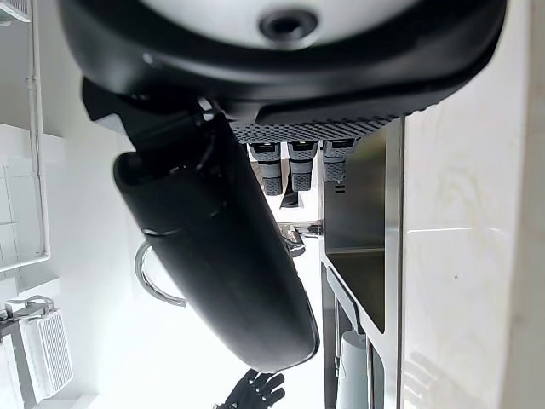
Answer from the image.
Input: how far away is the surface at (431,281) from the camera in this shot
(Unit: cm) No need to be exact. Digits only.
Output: 16
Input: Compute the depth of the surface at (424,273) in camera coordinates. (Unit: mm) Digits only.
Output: 169
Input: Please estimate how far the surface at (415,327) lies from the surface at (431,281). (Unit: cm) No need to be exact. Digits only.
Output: 4
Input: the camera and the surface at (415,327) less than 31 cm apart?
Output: Yes
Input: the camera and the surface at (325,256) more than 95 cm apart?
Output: No
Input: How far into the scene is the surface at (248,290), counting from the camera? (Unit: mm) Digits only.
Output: 67
